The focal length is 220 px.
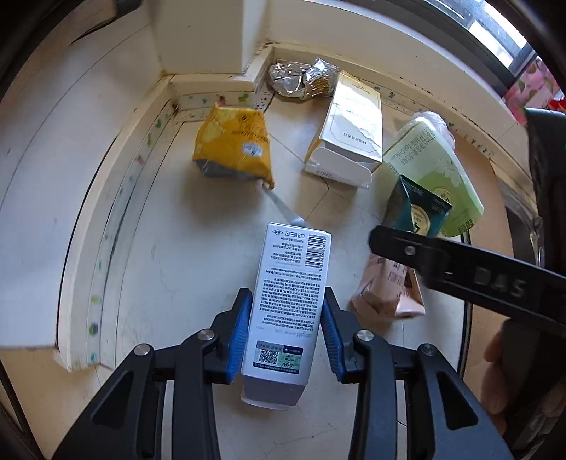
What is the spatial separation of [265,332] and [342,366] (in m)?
0.041

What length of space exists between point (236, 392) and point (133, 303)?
0.091 meters

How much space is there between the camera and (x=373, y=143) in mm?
134

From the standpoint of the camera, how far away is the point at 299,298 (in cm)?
9.8

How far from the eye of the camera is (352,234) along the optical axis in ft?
0.509

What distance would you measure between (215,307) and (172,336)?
3.6 cm

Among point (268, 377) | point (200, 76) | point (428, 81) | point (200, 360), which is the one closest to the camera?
point (200, 360)

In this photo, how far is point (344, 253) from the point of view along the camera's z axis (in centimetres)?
15.0

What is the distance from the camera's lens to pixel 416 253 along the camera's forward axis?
94 millimetres

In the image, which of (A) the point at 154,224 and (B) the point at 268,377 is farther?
(A) the point at 154,224

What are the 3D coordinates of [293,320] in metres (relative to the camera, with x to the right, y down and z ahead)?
(0.005, 0.036, 0.095)

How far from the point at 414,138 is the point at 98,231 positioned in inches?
9.66

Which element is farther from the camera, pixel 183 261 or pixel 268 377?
pixel 183 261

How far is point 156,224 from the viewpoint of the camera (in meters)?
0.139

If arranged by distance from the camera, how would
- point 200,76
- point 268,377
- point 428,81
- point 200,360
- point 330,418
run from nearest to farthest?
point 200,360 < point 268,377 < point 330,418 < point 200,76 < point 428,81

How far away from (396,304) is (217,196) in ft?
0.452

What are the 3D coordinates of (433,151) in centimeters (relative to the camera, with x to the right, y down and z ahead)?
(11.6, -6.8, 12.8)

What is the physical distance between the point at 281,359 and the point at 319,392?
6.1 centimetres

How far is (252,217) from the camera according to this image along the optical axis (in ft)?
0.490

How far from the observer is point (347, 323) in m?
0.081

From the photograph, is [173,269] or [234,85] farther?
[234,85]

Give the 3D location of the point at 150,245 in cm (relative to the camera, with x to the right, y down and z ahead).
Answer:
(-9.2, 0.4, 13.4)

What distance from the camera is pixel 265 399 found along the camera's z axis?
95 mm
